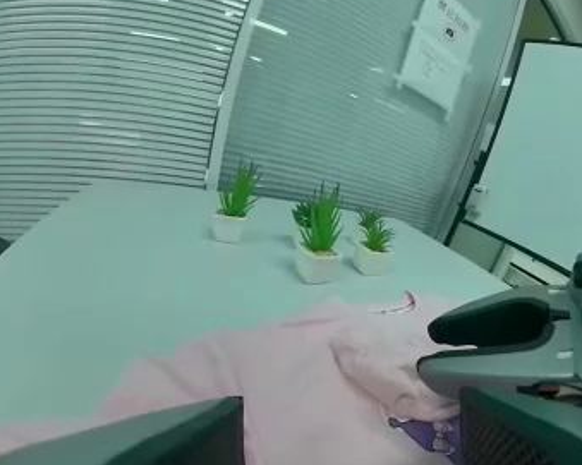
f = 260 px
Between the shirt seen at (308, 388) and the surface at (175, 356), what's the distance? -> Approximately 4.3 in.
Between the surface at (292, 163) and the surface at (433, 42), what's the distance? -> Approximately 28.8 in.
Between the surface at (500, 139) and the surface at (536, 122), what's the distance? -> Approximately 6.6 in.
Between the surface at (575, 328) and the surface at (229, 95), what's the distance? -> Approximately 33.2 in.
